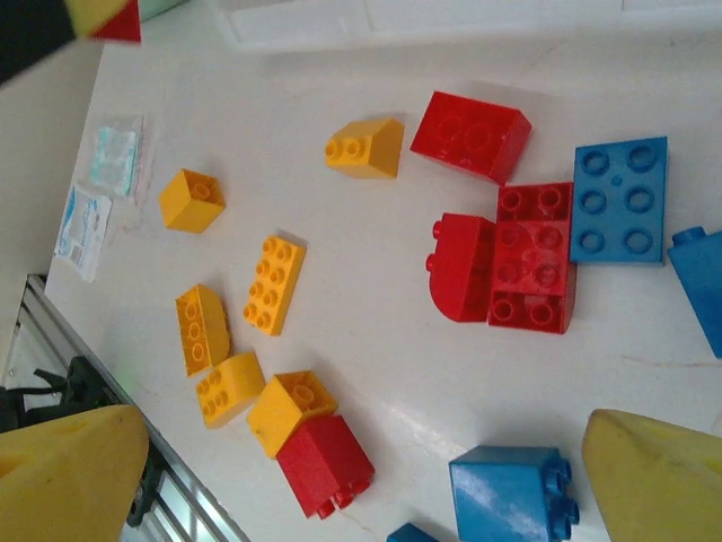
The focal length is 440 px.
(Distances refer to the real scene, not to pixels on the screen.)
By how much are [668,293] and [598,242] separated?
1.40 inches

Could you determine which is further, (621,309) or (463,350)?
(463,350)

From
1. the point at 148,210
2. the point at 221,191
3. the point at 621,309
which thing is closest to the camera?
the point at 621,309

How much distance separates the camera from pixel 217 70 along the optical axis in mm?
382

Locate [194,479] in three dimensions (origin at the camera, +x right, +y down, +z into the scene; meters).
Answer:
(-0.130, 0.165, 0.348)

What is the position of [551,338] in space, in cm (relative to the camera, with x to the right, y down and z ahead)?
(8.7, 3.0, 19.9)

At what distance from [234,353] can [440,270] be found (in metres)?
0.20

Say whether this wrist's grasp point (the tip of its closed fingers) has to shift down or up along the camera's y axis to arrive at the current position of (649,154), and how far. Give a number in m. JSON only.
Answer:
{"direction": "up", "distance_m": 0.078}

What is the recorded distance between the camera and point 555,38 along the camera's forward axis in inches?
8.29

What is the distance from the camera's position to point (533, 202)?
0.633ft

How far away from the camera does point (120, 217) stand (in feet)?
1.53

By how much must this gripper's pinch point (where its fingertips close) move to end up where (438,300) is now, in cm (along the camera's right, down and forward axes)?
(3.4, -2.0, 10.6)

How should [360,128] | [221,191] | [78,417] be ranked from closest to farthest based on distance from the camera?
[78,417] → [360,128] → [221,191]

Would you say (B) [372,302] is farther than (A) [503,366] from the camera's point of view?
Yes

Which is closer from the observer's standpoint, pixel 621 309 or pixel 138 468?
pixel 138 468

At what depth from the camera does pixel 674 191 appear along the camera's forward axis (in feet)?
0.58

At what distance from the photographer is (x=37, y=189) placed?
580mm

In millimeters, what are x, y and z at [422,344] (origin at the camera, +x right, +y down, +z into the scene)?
(34, 40, 238)

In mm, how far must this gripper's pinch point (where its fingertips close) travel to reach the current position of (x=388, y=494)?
173

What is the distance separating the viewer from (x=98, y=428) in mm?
80

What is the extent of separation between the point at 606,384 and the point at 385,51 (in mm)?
221

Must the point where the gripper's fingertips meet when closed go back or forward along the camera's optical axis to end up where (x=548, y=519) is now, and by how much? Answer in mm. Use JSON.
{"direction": "forward", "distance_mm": 71}

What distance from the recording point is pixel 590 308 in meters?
0.19

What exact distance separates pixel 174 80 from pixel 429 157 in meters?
0.32

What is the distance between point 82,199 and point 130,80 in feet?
0.49

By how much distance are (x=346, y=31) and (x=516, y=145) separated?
11.6cm

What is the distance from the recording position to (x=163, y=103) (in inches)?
17.04
